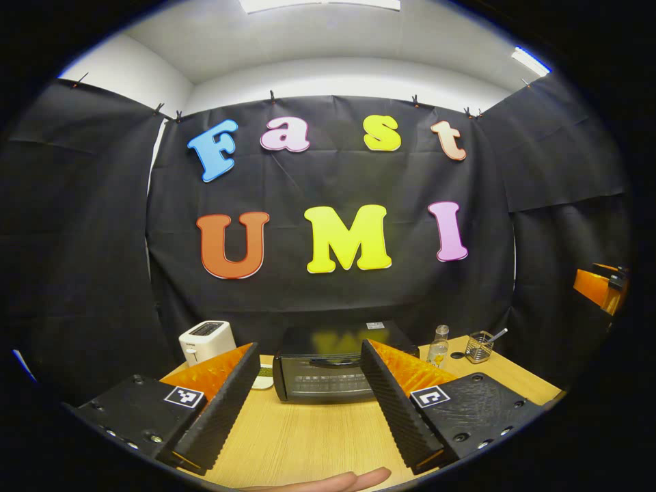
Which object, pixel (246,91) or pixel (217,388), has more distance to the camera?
pixel (246,91)
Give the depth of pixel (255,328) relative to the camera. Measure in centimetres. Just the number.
74.6
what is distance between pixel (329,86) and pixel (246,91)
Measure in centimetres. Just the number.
44.2
